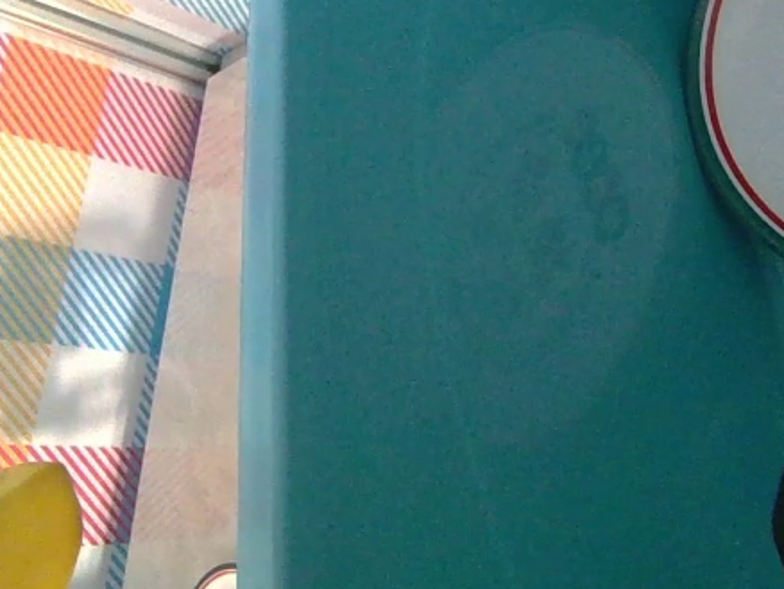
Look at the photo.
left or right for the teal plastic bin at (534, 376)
Right, as far as I can tell.
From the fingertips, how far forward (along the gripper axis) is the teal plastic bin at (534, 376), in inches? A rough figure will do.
Around 2 in forward.
